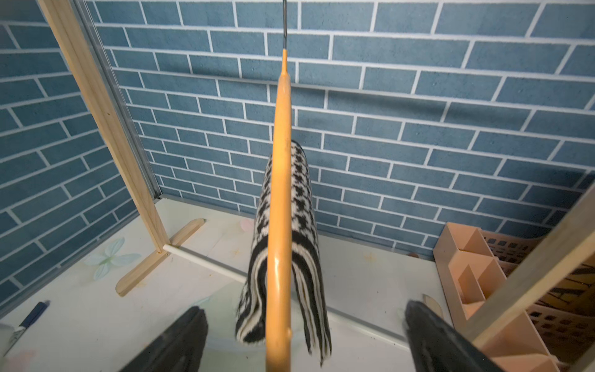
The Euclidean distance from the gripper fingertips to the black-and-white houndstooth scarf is 10 mm.
